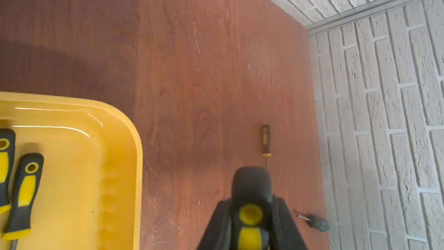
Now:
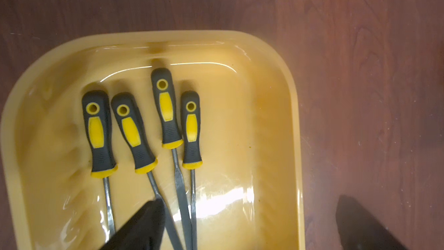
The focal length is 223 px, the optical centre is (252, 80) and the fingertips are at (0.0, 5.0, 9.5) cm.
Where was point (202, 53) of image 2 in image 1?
[55, 118]
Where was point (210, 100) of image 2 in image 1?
[55, 162]
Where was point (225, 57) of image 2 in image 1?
[79, 123]
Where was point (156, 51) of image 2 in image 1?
[1, 113]
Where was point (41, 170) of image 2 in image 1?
out of view
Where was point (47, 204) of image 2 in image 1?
out of view
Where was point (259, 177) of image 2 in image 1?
[99, 244]
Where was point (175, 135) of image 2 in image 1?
[1, 200]
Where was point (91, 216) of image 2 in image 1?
out of view
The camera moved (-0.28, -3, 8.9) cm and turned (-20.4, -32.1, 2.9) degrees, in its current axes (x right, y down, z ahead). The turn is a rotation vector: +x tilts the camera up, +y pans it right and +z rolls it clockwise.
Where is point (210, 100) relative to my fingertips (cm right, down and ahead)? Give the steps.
In image 1: (55, 162)
Lens distortion: small, but non-square pixels can throw off triangulation
Depth by eye ≈ 20.6 cm
Right of the camera = (x − centre x) × depth ÷ focal length = (210 − 252) × 20.6 ÷ 223 = -3.9 cm
Down from the camera = (y − centre y) × depth ÷ focal length = (100 − 80) × 20.6 ÷ 223 = 1.8 cm
Offset = (right, down, depth) − fingertips = (-3.9, 1.8, 20.6) − (0.0, 5.0, 9.5) = (-3.9, -3.2, 11.1) cm
Between the fingers? no
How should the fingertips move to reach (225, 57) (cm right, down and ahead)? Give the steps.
In image 1: (79, 123)
Lens distortion: small, but non-square pixels can throw off triangulation
Depth by eye ≈ 20.2 cm
Right of the camera ≈ -2.4 cm
Down from the camera ≈ -1.9 cm
Offset = (right, down, depth) − fingertips = (-2.4, -1.9, 20.2) − (0.0, 5.0, 9.5) = (-2.4, -6.9, 10.7) cm
Between the fingers? no
